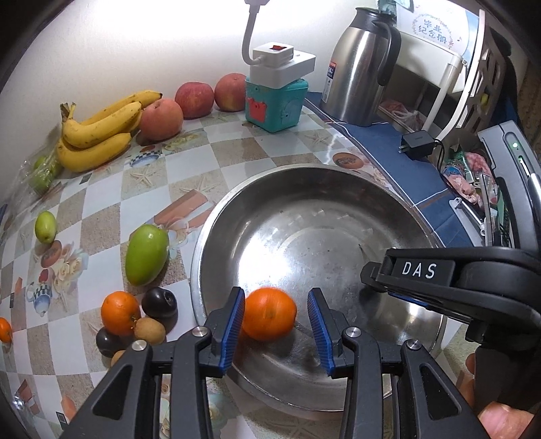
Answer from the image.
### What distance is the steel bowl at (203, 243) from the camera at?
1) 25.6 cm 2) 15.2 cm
2

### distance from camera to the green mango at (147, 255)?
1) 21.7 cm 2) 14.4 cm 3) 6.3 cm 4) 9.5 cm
2

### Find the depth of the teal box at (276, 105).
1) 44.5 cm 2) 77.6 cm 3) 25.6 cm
3

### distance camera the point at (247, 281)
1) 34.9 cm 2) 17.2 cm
2

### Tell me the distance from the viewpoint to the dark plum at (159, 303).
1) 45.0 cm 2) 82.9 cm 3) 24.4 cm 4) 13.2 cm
4

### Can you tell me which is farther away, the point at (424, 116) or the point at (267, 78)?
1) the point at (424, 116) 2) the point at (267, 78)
1

